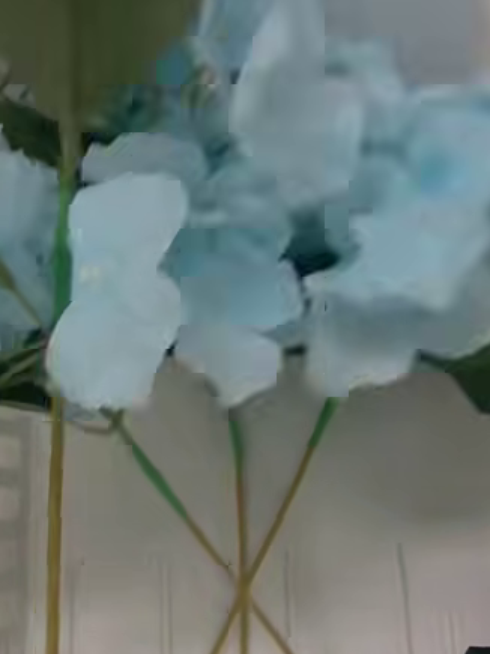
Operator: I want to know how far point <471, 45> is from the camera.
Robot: Approximately 27.8 cm.
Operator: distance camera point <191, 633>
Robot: The depth is 26.5 cm.
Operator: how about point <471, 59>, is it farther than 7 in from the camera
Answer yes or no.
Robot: Yes.
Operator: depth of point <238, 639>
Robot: That's 26.1 cm.
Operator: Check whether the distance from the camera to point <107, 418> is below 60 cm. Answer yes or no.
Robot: Yes.
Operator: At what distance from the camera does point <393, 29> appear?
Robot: 26.8 cm, roughly.
